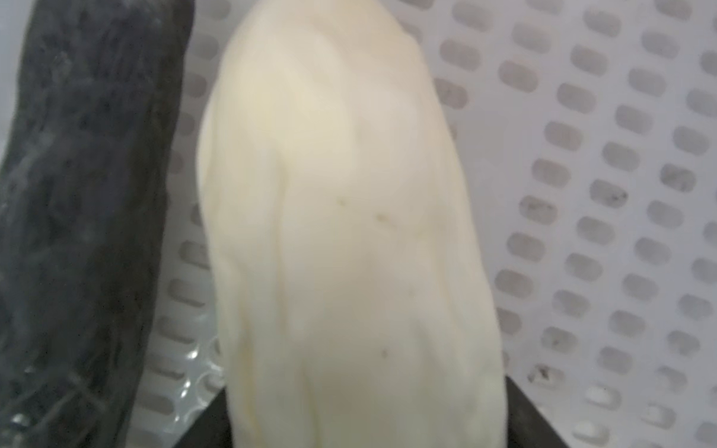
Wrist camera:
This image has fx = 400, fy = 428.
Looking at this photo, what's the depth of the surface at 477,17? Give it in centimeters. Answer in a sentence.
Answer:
The distance between the lens and the surface at 477,17 is 9.6 centimeters.
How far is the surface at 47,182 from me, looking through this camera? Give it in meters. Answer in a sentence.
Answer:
The surface at 47,182 appears at a camera distance of 0.074 meters.
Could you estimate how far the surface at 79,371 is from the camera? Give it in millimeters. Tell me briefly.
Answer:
The surface at 79,371 sits 80 millimeters from the camera.
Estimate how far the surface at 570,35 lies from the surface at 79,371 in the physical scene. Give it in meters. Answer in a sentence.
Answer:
The surface at 570,35 lies at a distance from the surface at 79,371 of about 0.130 meters.
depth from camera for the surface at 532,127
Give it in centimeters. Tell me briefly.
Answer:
The surface at 532,127 is at a depth of 10.1 centimeters.
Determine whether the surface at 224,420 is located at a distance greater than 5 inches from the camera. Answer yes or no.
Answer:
no
